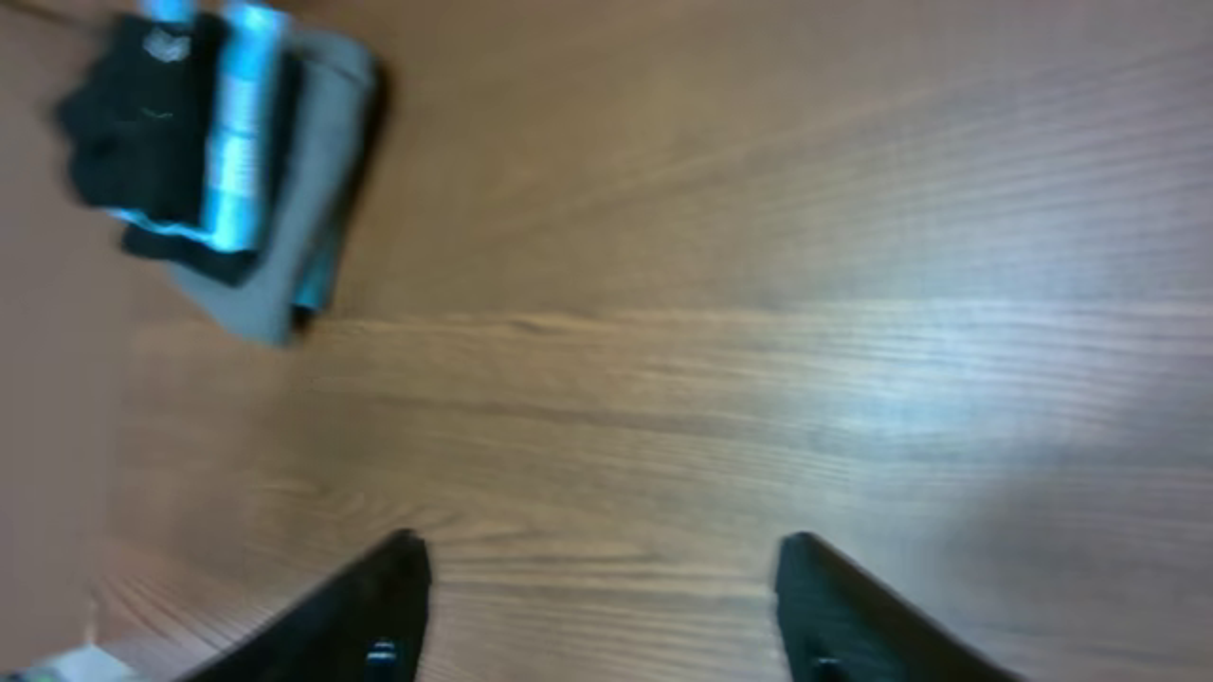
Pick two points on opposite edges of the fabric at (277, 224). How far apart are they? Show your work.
Actual size ≈ 30.0 cm
Opposite edges: (224, 326), (369, 53)
Apparent size = √((369 − 224)² + (326 − 53)²) = 309 px
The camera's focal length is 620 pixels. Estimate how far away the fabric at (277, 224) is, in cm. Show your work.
Depth = focal length × actual size / apparent size = 620 × 30.0 / 309 = 60.2 cm
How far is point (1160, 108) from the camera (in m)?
0.299
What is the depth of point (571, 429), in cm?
45.6
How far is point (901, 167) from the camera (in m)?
0.357
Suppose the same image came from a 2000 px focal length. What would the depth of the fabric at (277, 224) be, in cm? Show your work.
Depth = focal length × actual size / apparent size = 2000 × 30.0 / 309 = 194.2 cm
